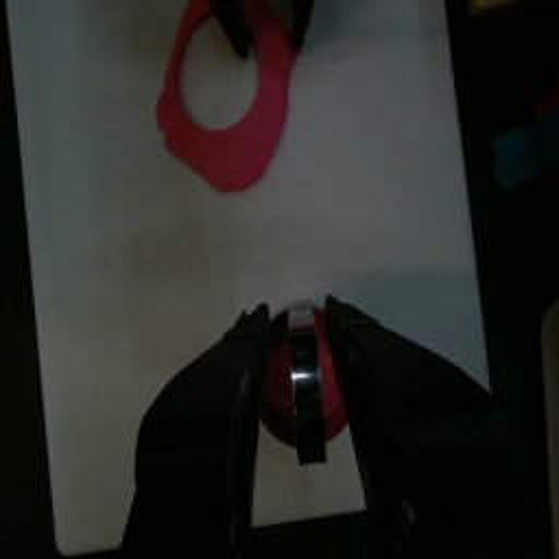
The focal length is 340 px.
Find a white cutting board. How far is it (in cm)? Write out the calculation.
Pixel: (140, 267)
Endpoints: (34, 278), (469, 238)
Size in pixels = sqrt((469 - 34)^2 + (278 - 238)^2) = 437 px
True size: about 23.6 cm
Distance from the camera = focal length * true size / size in pixels = 340 * 23.6 / 437 = 18.4 cm
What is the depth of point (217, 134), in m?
0.182
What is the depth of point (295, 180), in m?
0.182
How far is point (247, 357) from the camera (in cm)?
9.9
